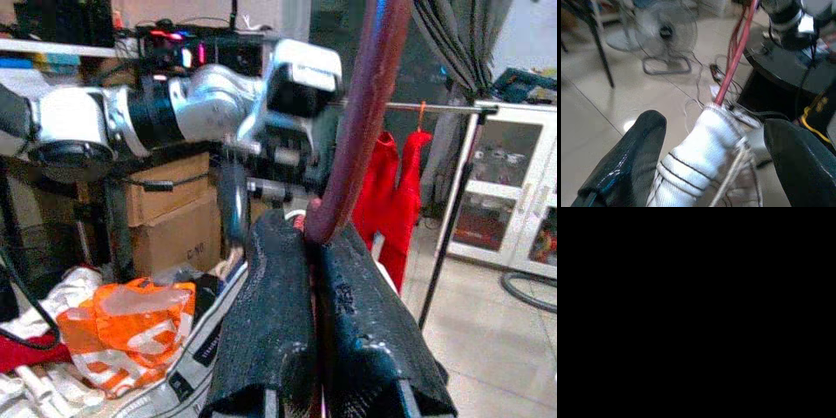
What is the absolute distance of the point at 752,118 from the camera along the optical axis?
1.31m

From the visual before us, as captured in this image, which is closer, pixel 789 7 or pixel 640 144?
pixel 640 144

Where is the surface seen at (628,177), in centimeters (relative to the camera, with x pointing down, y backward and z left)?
(2.8, -6.5, 2.7)

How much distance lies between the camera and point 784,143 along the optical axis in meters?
0.08

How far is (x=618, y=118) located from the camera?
1.07 m

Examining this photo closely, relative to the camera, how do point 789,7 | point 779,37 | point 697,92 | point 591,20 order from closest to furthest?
1. point 789,7
2. point 779,37
3. point 591,20
4. point 697,92

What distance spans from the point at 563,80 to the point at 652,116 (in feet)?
4.51

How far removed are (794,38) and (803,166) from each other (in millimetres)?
431

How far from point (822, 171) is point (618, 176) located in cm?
7.4

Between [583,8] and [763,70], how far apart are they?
102.0 centimetres

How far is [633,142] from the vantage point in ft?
0.22

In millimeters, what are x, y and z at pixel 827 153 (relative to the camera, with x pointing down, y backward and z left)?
(18, -64, -47)

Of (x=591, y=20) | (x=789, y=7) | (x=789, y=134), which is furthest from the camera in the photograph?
(x=591, y=20)

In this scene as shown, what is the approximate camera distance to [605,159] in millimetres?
68

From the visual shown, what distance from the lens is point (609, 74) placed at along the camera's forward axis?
111.6 centimetres

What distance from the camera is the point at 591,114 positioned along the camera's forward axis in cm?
105.1

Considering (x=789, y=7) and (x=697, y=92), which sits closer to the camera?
(x=789, y=7)

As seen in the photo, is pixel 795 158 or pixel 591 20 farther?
pixel 591 20

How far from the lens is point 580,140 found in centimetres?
96.8

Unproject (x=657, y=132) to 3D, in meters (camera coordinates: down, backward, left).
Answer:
(0.014, -0.086, 0.021)

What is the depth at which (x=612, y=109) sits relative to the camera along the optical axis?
1.10 meters
